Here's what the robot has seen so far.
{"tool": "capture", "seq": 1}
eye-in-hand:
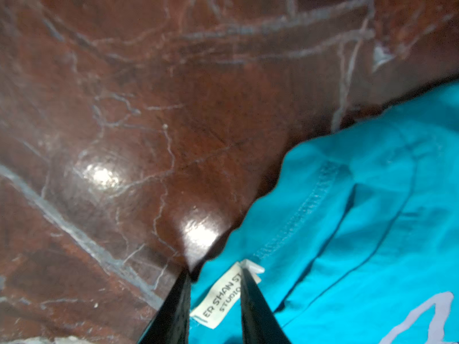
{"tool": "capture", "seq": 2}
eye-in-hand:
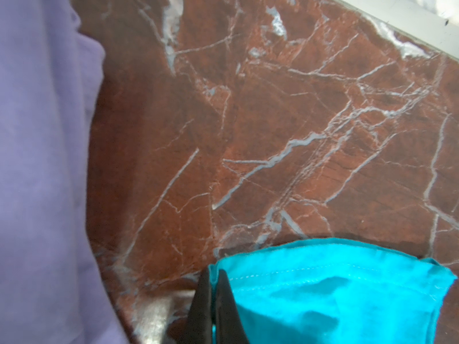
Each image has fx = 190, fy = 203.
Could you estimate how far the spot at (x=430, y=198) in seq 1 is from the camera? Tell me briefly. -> The depth is 9.0 cm.
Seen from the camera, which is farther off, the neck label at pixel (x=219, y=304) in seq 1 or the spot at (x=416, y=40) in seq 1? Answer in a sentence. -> The more distant is the neck label at pixel (x=219, y=304) in seq 1.
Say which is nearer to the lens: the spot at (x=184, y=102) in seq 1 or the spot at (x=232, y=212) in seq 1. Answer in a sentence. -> It looks like the spot at (x=184, y=102) in seq 1 is nearer.
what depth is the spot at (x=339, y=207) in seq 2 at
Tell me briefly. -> Maybe 11.6 cm.
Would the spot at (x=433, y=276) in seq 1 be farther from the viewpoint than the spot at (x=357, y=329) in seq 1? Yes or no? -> No
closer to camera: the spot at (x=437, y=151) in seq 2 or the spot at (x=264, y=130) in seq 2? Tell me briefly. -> The spot at (x=264, y=130) in seq 2 is in front.
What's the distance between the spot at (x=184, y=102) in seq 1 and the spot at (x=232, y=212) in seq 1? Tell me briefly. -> ~4.6 cm
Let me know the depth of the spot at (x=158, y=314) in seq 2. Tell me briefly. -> Somewhere near 9.2 cm.
